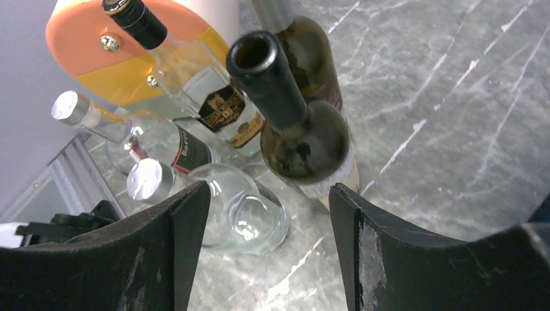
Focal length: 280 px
Ignoring sideways offset, the wine bottle at pixel <304, 142> is ahead of the fingertips along the tool axis by 5.5 centimeters.
The left-right offset of the silver cap at pixel <150, 181> with respect to the end effector is 9.0 centimeters left.
Relative to the end effector, the wine bottle at pixel <304, 142> falls on the right.
The distance between the lens and the silver cap at pixel <150, 181> is 20.6 centimeters.
